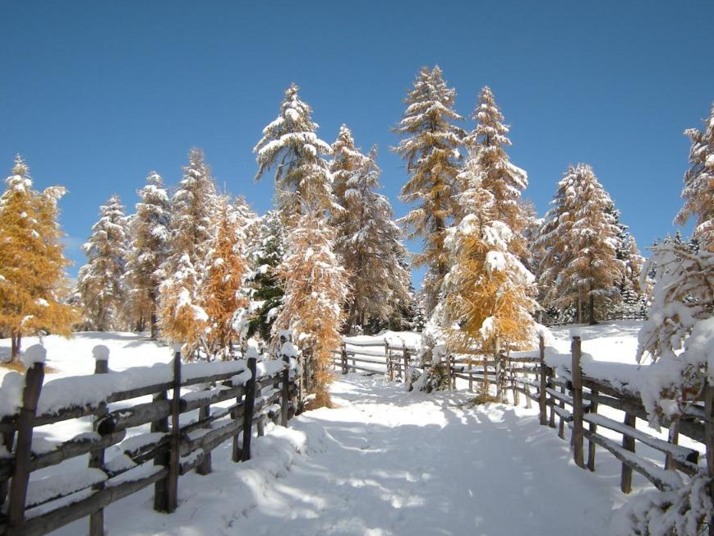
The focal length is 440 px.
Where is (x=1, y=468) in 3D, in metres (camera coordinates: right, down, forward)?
(-2.17, 1.25, 2.88)

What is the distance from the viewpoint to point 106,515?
4.49 metres

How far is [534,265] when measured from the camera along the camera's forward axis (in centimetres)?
3798

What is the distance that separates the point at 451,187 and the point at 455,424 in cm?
1369

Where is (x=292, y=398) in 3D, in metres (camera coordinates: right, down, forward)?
(-1.55, 3.26, 10.91)

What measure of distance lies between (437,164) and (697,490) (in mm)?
19781

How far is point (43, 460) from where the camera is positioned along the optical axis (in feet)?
10.3

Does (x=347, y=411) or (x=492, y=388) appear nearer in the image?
(x=347, y=411)

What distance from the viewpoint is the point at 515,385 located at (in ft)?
39.8

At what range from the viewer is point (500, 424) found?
32.5 feet

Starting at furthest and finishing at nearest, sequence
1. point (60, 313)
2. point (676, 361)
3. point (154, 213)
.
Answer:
point (154, 213)
point (60, 313)
point (676, 361)

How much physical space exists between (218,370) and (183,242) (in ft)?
87.0

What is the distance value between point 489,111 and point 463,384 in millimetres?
13773

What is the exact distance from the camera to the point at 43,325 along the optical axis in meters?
23.5

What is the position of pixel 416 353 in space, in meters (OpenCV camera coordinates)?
(2.76, 3.92, 19.61)

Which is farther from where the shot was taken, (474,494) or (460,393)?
(460,393)

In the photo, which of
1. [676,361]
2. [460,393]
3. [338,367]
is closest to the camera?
[676,361]

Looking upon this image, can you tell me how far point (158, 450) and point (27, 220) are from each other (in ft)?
78.2

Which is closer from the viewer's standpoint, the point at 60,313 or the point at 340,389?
the point at 340,389

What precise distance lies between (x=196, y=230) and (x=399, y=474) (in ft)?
90.0

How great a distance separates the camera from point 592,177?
2854cm

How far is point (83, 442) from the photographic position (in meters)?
3.58

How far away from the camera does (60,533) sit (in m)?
3.93
